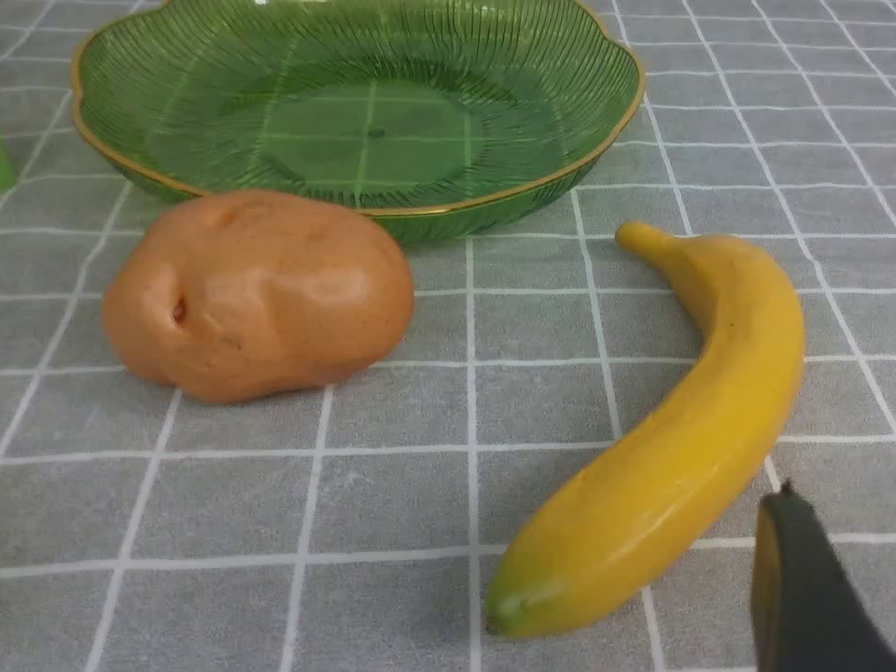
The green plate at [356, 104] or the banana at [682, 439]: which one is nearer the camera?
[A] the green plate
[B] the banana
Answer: [B]
